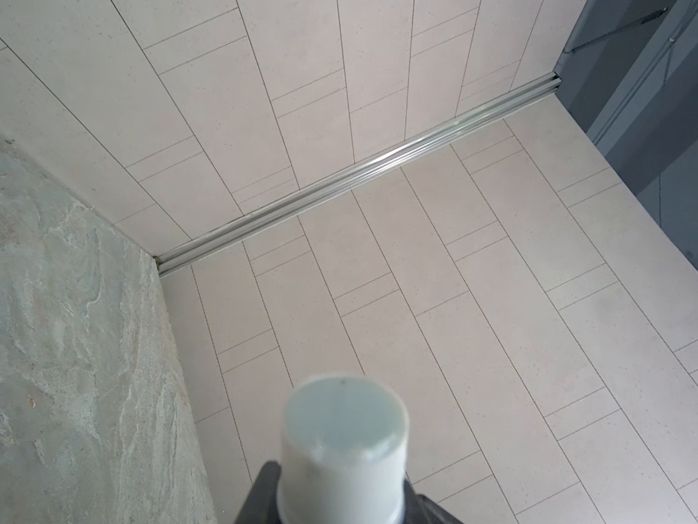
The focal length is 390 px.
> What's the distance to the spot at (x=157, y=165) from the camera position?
It's roughly 63 centimeters from the lens.
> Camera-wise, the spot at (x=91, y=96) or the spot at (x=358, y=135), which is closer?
Pretty sure it's the spot at (x=91, y=96).
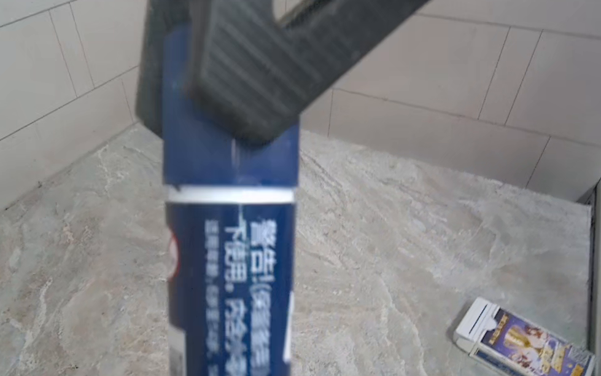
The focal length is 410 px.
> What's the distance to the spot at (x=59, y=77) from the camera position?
It's roughly 63 centimeters from the lens.
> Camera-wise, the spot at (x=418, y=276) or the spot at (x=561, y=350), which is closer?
Pretty sure it's the spot at (x=561, y=350).
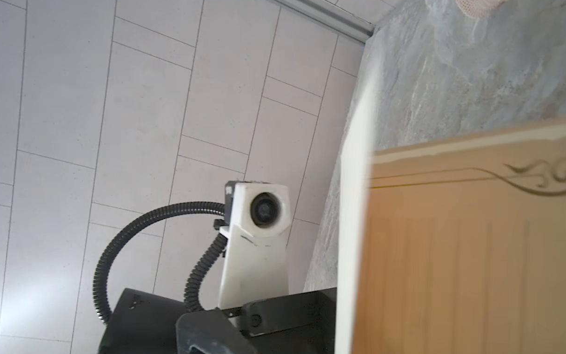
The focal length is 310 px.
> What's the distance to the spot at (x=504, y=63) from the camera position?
It's roughly 27 centimeters from the lens.
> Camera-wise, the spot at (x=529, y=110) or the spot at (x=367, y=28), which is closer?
Pretty sure it's the spot at (x=529, y=110).
